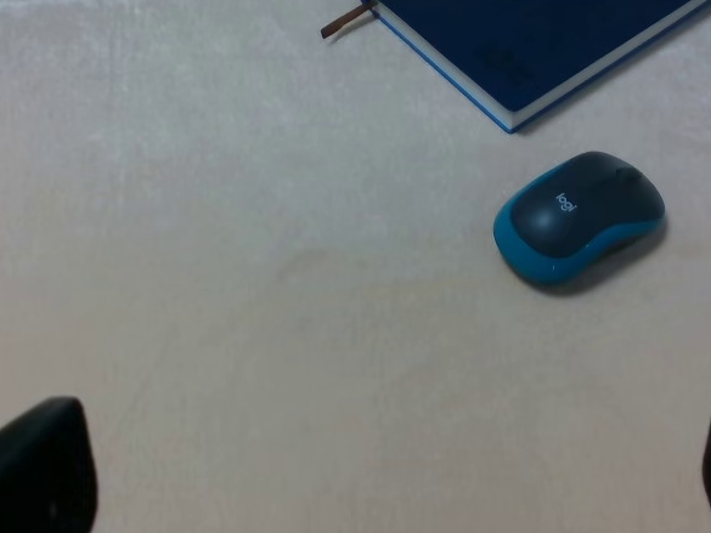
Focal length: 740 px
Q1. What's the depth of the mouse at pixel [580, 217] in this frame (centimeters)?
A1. 37.8 centimeters

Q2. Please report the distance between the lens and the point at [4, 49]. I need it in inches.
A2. 19.5 inches

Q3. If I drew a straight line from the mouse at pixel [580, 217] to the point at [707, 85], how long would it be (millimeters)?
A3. 158 millimeters

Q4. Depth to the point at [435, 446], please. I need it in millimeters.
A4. 353 millimeters

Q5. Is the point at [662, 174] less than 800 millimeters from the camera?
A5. Yes

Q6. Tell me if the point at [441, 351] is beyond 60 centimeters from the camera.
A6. No

